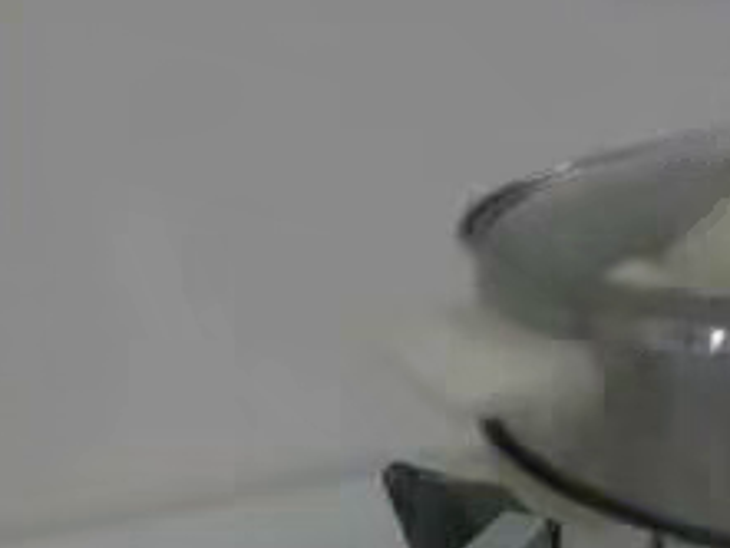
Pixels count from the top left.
As far as I can tell, the surface at x=312, y=335 is 724 millimeters from the camera.
The surface at x=298, y=278 has a depth from the camera of 715 millimeters.
In camera coordinates, the surface at x=378, y=229 has a depth of 718 millimeters.
The surface at x=549, y=480 and the surface at x=127, y=146 differ in depth, and the closer of them is the surface at x=549, y=480.
The estimated depth of the surface at x=480, y=84 from the camera is 710 millimeters.
In camera coordinates, the surface at x=632, y=8 has a depth of 713 millimeters.
The distance from the surface at x=127, y=146 to the surface at x=632, y=8 is 326 millimeters.
